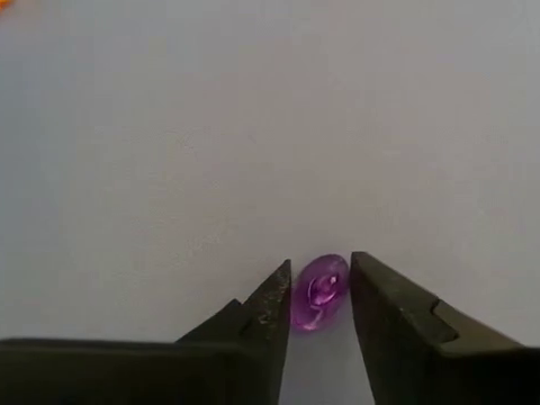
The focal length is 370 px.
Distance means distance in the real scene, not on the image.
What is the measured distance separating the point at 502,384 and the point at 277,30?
0.132 meters

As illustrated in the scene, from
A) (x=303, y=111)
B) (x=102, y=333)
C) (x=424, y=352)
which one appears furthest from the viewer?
(x=303, y=111)

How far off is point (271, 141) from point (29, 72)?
0.284ft

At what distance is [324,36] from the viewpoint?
5.49 inches

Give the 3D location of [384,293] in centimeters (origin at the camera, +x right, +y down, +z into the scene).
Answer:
(2.5, 1.9, 7.7)

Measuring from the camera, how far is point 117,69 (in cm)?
12.8

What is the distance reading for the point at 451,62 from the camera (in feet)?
0.456

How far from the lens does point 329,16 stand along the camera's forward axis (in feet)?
0.470

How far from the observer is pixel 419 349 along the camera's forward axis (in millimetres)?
63

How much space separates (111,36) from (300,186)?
0.291 feet

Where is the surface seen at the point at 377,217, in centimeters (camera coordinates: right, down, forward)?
(3.4, 0.5, 11.4)

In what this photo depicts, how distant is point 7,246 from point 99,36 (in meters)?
0.080

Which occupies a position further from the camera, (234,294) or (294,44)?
(294,44)

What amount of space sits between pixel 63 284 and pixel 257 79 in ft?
0.294

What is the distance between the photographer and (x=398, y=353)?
70 mm

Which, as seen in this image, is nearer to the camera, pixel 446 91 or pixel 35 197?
pixel 35 197

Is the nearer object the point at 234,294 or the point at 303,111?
the point at 234,294

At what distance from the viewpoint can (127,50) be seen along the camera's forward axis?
0.132 m

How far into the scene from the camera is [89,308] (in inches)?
3.91

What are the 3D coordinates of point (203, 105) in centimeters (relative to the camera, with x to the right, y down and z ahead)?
(-2.3, -3.3, 12.5)

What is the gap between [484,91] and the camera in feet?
0.442

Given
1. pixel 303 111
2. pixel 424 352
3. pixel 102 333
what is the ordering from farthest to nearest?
1. pixel 303 111
2. pixel 102 333
3. pixel 424 352

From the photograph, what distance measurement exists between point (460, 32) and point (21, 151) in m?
0.166
